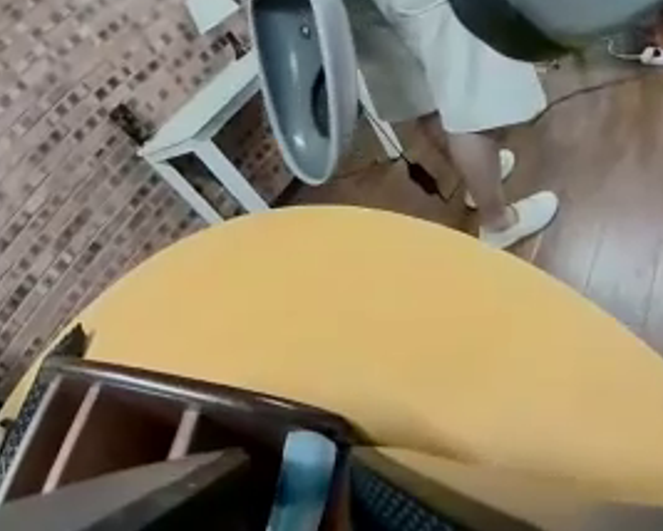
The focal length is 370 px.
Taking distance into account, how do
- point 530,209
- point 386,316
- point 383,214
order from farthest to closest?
point 530,209 → point 383,214 → point 386,316

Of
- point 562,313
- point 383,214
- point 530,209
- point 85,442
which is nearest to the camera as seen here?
point 85,442

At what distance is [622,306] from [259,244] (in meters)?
0.953

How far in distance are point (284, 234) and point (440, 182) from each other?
1.315 meters

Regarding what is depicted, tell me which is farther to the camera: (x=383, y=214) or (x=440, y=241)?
(x=383, y=214)

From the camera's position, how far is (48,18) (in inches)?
43.88

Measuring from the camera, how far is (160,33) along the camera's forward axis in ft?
4.723

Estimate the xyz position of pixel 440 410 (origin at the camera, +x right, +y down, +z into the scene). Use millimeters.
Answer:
(53, 70, 172)

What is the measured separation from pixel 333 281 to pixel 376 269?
0.034 meters

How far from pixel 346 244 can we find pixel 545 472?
0.205 metres

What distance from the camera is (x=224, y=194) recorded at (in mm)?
1802

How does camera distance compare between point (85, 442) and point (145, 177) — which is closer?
point (85, 442)

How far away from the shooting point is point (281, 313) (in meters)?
0.281

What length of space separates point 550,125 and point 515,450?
63.82 inches

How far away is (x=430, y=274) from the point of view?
22.9 centimetres

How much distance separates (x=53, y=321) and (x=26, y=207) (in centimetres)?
49.5

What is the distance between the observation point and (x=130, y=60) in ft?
4.526

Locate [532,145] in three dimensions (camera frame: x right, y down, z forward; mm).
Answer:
(793, -472, 1364)

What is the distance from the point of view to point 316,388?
219mm

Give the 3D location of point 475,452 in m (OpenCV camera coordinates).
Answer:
(0.064, 0.082, 0.151)

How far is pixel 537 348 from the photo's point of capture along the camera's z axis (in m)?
0.165

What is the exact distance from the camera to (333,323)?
0.246m
